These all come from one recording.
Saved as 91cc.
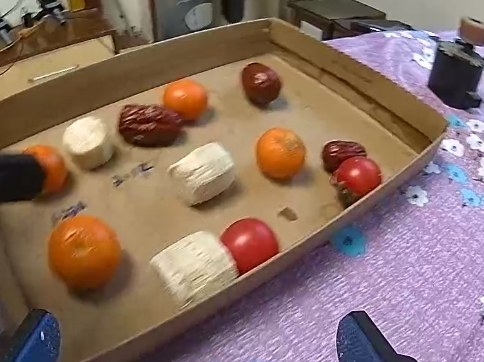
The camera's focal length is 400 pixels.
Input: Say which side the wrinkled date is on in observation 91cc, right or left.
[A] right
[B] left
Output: B
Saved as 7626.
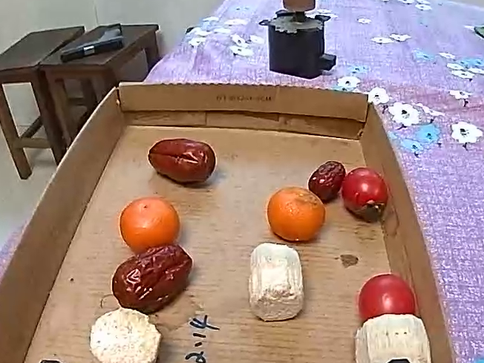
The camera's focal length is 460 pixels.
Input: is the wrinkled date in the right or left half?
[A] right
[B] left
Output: B
